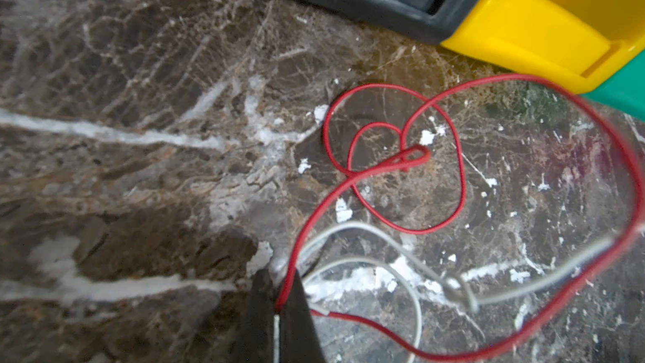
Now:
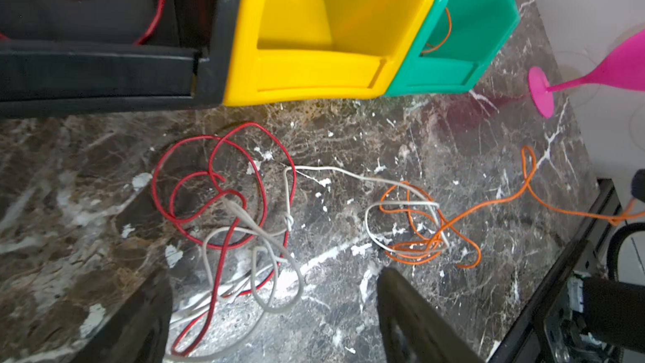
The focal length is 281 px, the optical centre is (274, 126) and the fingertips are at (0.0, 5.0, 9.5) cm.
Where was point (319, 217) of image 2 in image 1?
[483, 221]
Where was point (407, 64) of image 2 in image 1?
[635, 62]
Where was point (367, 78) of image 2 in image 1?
[585, 64]
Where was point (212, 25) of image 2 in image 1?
out of view
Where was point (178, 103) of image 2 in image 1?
[411, 19]
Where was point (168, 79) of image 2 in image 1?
out of view
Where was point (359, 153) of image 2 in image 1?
[526, 160]
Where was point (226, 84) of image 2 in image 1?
[469, 14]
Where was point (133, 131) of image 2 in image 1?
[322, 54]
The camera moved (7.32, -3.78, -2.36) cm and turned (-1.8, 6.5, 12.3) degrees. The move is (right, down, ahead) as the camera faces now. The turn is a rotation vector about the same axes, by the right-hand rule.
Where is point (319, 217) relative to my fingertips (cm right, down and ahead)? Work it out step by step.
In image 1: (483, 221)
Lens distortion: small
With the camera's turn undone = (483, 221) rotated by (1.8, -6.5, -12.3) degrees = (449, 165)
Disparity in x = 449 - 319 = 130 px
Pixels from centre = 449 - 274 = 175 px
Depth = (focal length · move right - pixels from centre · move ahead) / disparity = (281 · 7.32 - 175 · (-2.36)) / 130 = (2056.92 - (-413)) / 130 = 2469.92 / 130 = 19.0 cm
Right of the camera ≈ 3.1 cm
Down from the camera ≈ 5.8 cm
From the fingertips = (right, down, depth) - fingertips = (3.1, 5.8, 19.0) - (0.0, 5.0, 9.5) = (3.1, 0.8, 9.5) cm
Between the fingers? no
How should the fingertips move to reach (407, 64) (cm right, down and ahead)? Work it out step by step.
In image 1: (635, 62)
Lens distortion: small
With the camera's turn undone = (635, 62) rotated by (1.8, -6.5, -12.3) degrees = (545, -3)
Disparity in x = 545 - 407 = 138 px
Pixels from centre = 545 - 274 = 271 px
Depth = (focal length · move right - pixels from centre · move ahead) / disparity = (281 · 7.32 - 271 · (-2.36)) / 138 = (2056.92 - (-639.56)) / 138 = 2696.48 / 138 = 19.5 cm
Right of the camera ≈ 9.3 cm
Down from the camera ≈ -4.0 cm
From the fingertips = (right, down, depth) - fingertips = (9.3, -4.0, 19.5) - (0.0, 5.0, 9.5) = (9.3, -9.0, 10.0) cm
Between the fingers? no
